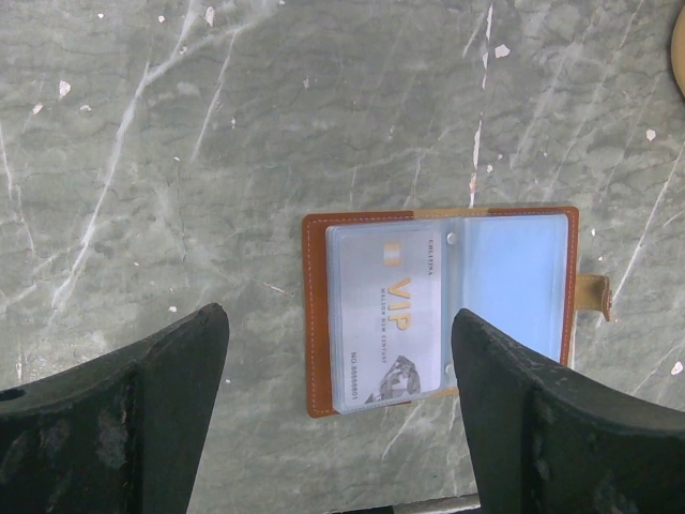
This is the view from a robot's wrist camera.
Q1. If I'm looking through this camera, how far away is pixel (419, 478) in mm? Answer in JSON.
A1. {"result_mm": 265}

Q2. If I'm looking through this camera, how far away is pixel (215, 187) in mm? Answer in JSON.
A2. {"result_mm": 213}

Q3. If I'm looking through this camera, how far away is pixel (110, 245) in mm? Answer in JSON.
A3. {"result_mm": 205}

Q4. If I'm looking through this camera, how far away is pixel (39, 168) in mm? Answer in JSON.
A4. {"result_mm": 194}

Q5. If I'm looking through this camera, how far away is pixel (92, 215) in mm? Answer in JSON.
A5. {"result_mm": 202}

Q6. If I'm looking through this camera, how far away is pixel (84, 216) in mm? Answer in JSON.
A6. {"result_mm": 201}

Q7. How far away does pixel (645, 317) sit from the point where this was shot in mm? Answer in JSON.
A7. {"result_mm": 291}

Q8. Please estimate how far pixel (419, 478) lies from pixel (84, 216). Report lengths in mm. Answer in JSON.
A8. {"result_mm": 223}

